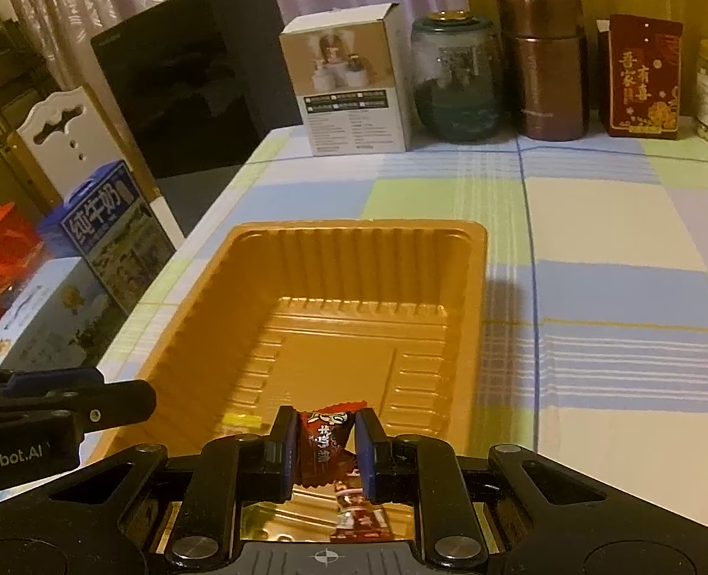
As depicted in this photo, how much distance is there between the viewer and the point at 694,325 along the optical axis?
10.89 inches

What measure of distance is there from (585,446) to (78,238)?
0.838 m

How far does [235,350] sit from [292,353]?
0.152 feet

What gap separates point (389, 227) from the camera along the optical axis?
13.32 inches

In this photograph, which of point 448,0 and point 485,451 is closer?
point 485,451

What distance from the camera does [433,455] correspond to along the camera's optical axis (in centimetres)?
8.6

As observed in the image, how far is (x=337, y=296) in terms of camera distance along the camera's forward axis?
380 mm

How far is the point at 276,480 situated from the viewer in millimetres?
87

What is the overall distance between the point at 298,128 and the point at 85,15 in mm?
1509

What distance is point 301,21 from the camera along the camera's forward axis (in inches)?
19.75

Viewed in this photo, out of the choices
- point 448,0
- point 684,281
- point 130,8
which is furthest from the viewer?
point 130,8

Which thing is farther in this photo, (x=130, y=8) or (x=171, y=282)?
(x=130, y=8)

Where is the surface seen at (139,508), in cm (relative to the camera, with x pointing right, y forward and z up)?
(-3.7, 6.5, -3.9)

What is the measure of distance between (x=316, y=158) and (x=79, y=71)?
1764 millimetres

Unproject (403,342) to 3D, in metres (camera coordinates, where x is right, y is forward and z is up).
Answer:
(0.038, 0.336, -0.041)

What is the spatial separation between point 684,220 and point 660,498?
0.978 feet

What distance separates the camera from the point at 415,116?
1.892 ft

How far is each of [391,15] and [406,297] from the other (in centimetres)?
35.9

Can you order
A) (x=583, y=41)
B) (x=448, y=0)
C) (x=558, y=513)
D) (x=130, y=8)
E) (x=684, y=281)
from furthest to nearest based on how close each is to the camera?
1. (x=130, y=8)
2. (x=448, y=0)
3. (x=583, y=41)
4. (x=684, y=281)
5. (x=558, y=513)

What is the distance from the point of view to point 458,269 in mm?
325

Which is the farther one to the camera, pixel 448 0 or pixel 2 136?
pixel 2 136

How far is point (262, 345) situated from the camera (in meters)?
0.361

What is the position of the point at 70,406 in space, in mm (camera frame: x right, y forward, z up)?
(-98, 128, -41)
